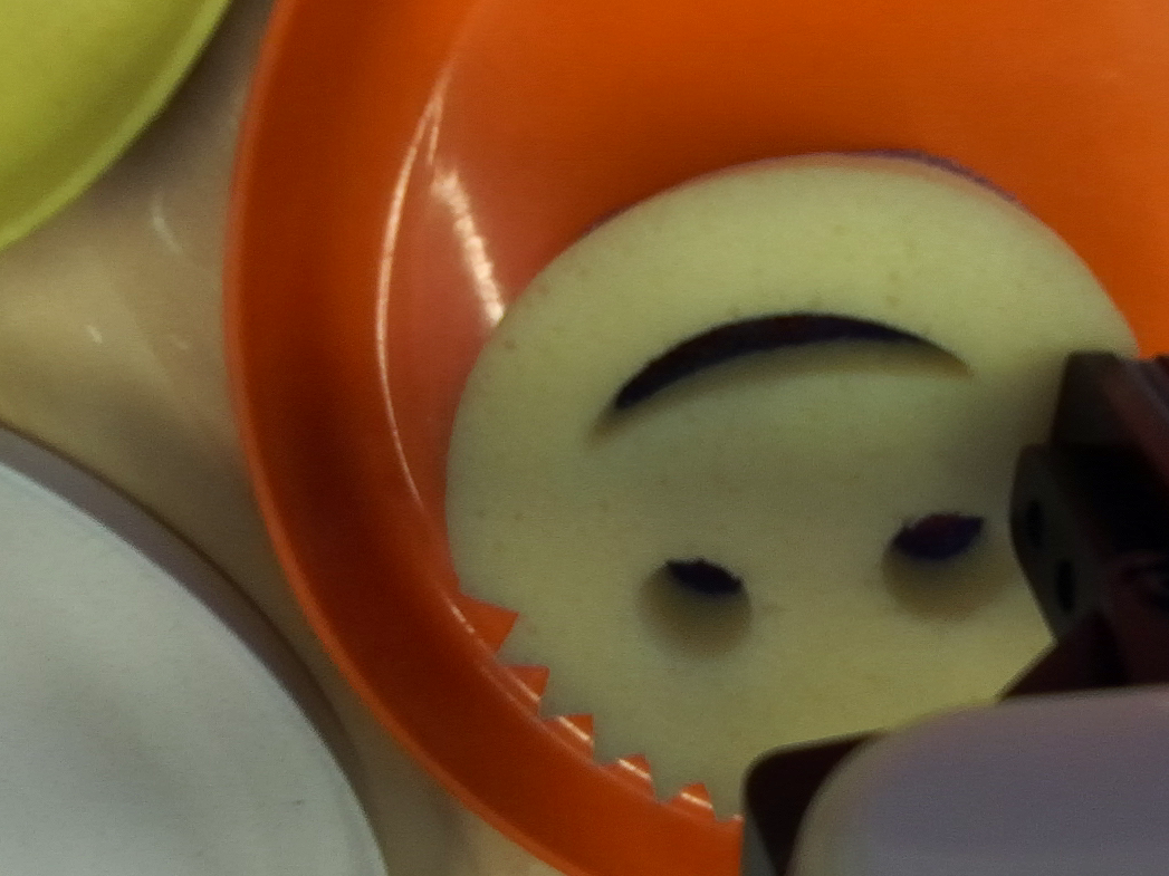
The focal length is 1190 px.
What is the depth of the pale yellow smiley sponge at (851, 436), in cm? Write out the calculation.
Physical size ~ 9.6 cm
Endpoints: (482, 599), (1122, 317)
Size in pixels = sqrt((1122 - 482)**2 + (599 - 317)**2) = 699 px
Distance = focal length * physical size / size in pixels = 1190 * 9.6 / 699 = 16.3 cm
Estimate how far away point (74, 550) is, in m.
0.228
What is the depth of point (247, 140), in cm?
16.9
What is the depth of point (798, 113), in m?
0.187
